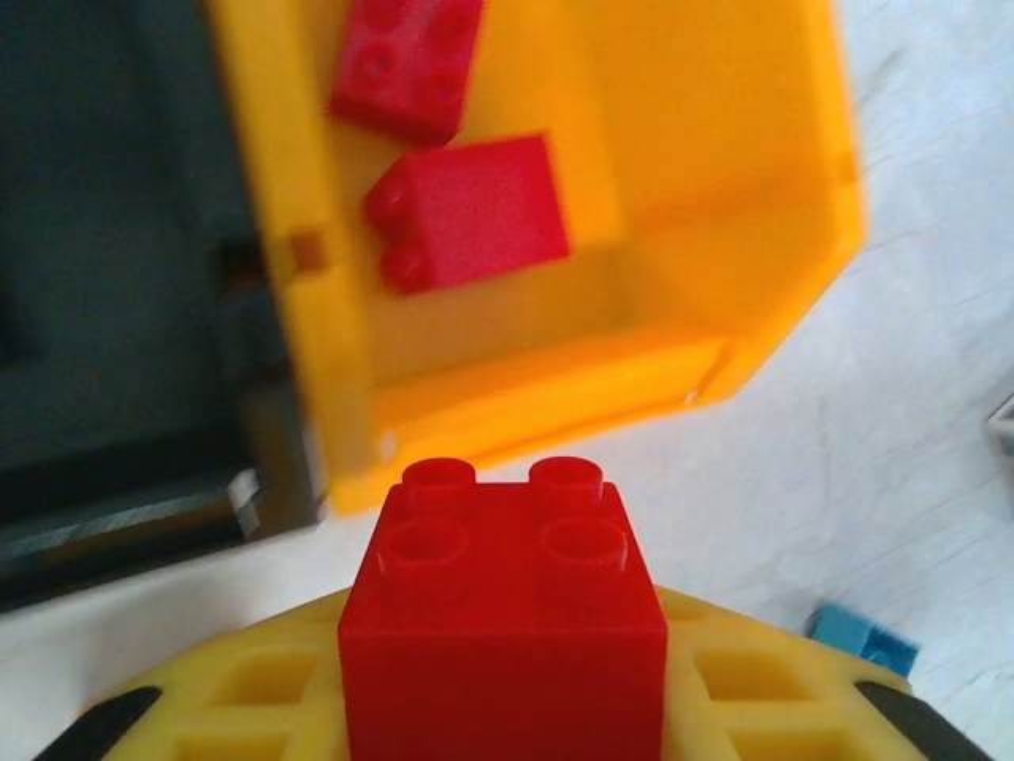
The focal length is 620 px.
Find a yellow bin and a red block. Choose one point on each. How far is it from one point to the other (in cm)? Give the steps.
Yellow bin: at (691, 114), depth ≈ 16.1 cm
Red block: at (501, 627), depth ≈ 5.2 cm
Gap across the image ≈ 10.3 cm
Depth gap = 16.1 − 5.2 = 10.9 cm
Total distance = √(gap across the image² + depth gap²) = √(10.3² + 10.9²) = 15.0 cm
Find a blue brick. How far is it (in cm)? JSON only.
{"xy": [843, 630], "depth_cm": 23.2}
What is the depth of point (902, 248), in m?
0.25
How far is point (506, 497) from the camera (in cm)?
7.7
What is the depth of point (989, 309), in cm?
27.0
